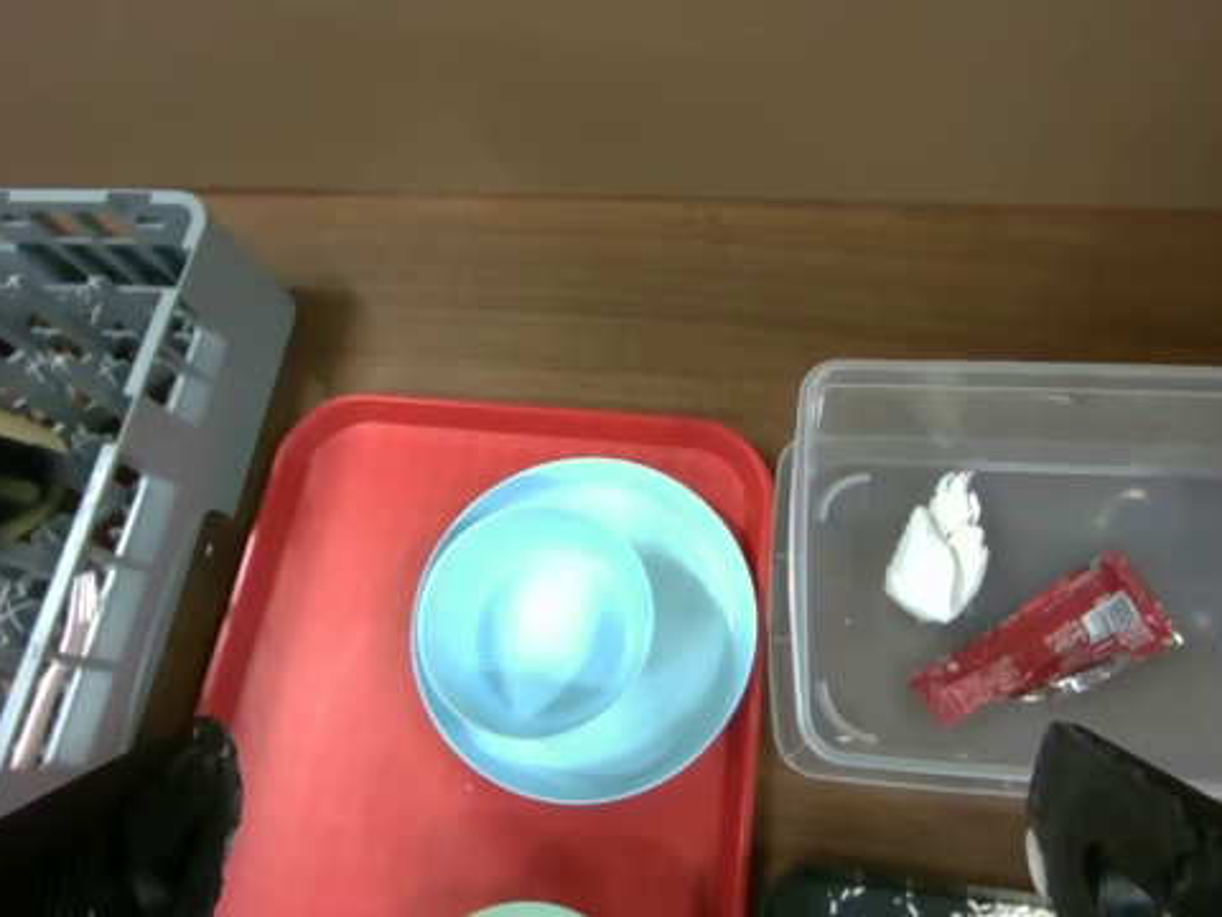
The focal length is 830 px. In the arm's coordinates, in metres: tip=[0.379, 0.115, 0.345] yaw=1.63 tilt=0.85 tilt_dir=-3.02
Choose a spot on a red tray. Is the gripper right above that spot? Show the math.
Red tray: at (383, 831)
Going straight down, the gripper lands at: (682, 812)
Error right in the image ≈ -0.154 m
Error up in the image ≈ -0.012 m
Image right, in the arm's axes = (cos(yaw), sin(yaw)) = (cos(1.63), sin(1.63)) = (-0.059, 0.998)
Image up, in the arm's axes = (-sin(yaw), cos(yaw)) = (-0.998, -0.059)
Move = error right × image right + error up × image up = -0.154 × (-0.059, 0.998) + (-0.012) × (-0.998, -0.059) = (0.021, -0.153) m
New position = tip + move = (0.379, 0.115) + (0.021, -0.153) = (0.400, -0.038) m
Length of the move = √(0.021² + (-0.153)²) = 0.154 m
Lined up (within 0.02 m)? 0.154 ≥ 0.02, so no
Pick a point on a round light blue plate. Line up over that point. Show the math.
Round light blue plate: at (617, 755)
Going straight down, the gripper lands at: (682, 812)
Error right in the image ≈ -0.033 m
Error up in the image ≈ 0.026 m
Image right, in the arm's axes = (cos(yaw), sin(yaw)) = (cos(1.63), sin(1.63)) = (-0.059, 0.998)
Image up, in the arm's axes = (-sin(yaw), cos(yaw)) = (-0.998, -0.059)
Move = error right × image right + error up × image up = -0.033 × (-0.059, 0.998) + 0.026 × (-0.998, -0.059) = (-0.024, -0.034) m
New position = tip + move = (0.379, 0.115) + (-0.024, -0.034) = (0.355, 0.081) m
Length of the move = √((-0.024)² + (-0.034)²) = 0.042 m
Lined up already (within 0.02 m)? 0.042 ≥ 0.02, so no
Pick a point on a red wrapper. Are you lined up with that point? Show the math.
Red wrapper: at (1090, 622)
Going straight down, the gripper lands at: (682, 812)
Error right in the image ≈ 0.209 m
Error up in the image ≈ 0.089 m
Image right, in the arm's axes = (cos(yaw), sin(yaw)) = (cos(1.63), sin(1.63)) = (-0.059, 0.998)
Image up, in the arm's axes = (-sin(yaw), cos(yaw)) = (-0.998, -0.059)
Move = error right × image right + error up × image up = 0.209 × (-0.059, 0.998) + 0.089 × (-0.998, -0.059) = (-0.101, 0.203) m
New position = tip + move = (0.379, 0.115) + (-0.101, 0.203) = (0.278, 0.318) m
Length of the move = √((-0.101)² + 0.203²) = 0.227 m
Lined up (within 0.02 m)? 0.227 ≥ 0.02, so no
